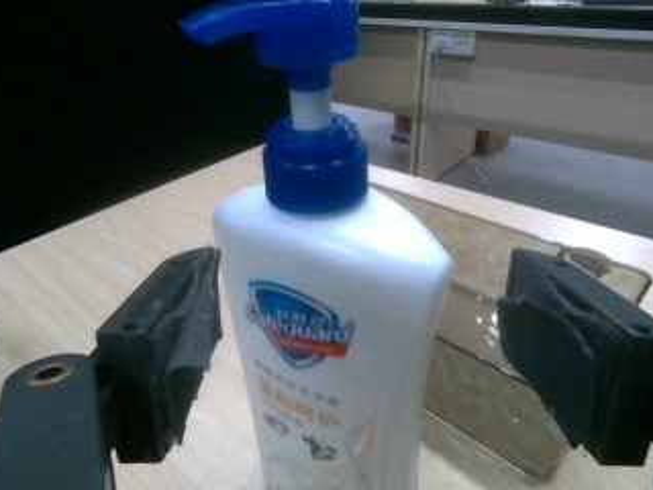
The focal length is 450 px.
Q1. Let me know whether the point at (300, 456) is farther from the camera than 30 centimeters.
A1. No

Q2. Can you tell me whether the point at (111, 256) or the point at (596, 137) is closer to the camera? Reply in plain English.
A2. Measured from the camera, the closer of the point at (111, 256) and the point at (596, 137) is the point at (111, 256).

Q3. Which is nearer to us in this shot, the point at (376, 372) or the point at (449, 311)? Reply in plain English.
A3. Checking the point at (376, 372) against the point at (449, 311), the one with less depth is the point at (376, 372).

